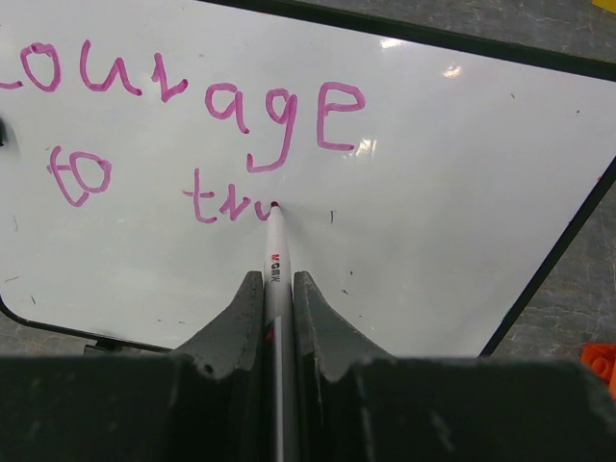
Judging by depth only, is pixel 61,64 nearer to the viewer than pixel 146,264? Yes.
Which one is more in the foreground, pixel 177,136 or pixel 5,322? Pixel 177,136.
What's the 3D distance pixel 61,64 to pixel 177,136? 5.3 centimetres.
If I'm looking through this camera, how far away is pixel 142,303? 23.6 centimetres.
